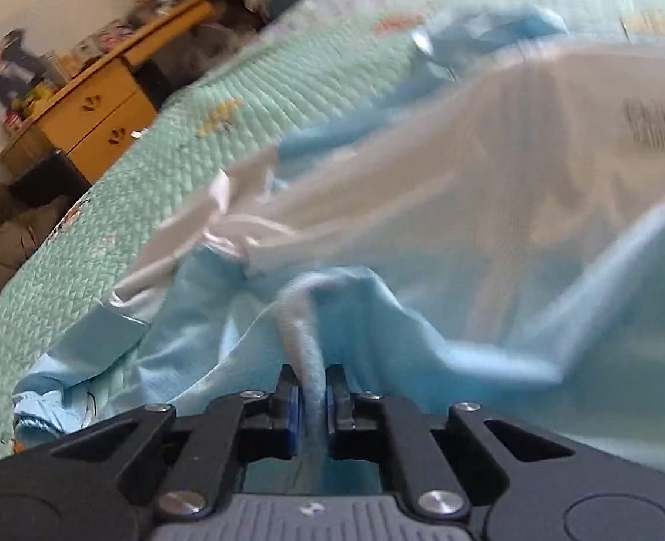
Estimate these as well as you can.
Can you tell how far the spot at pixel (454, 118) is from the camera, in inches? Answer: Depth: 9.7 inches.
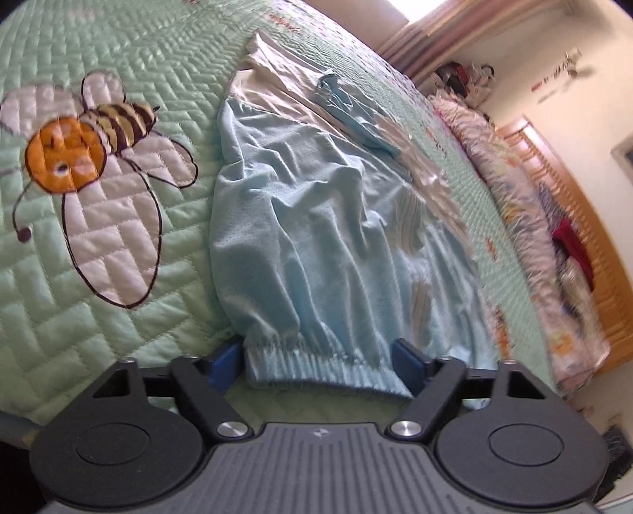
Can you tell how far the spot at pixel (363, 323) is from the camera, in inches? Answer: Depth: 7.9 inches.
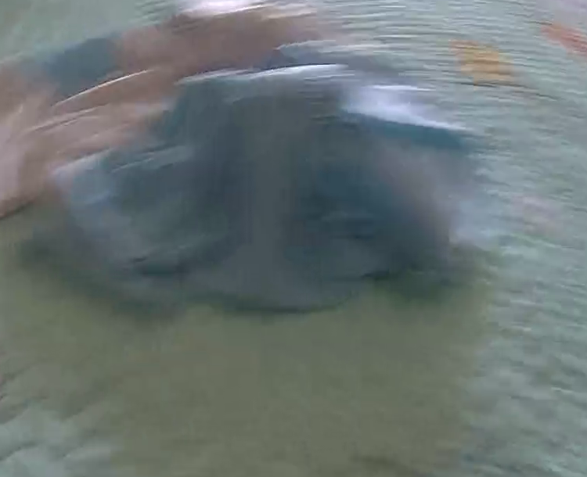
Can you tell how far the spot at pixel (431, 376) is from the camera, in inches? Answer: Depth: 11.7 inches.
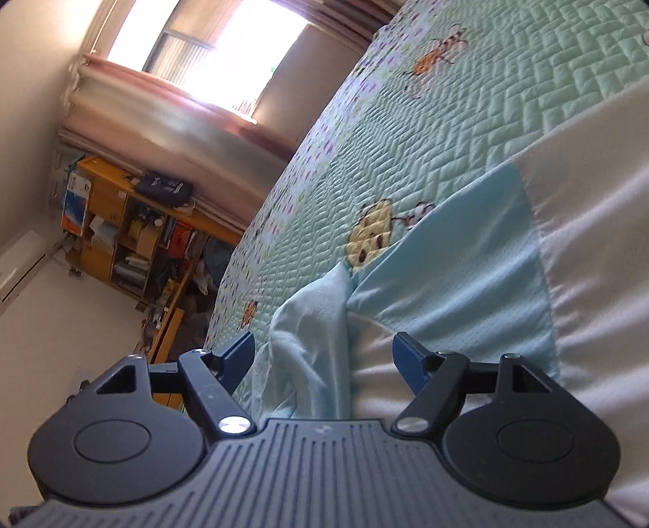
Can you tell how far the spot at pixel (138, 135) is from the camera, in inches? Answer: Depth: 72.3 inches.
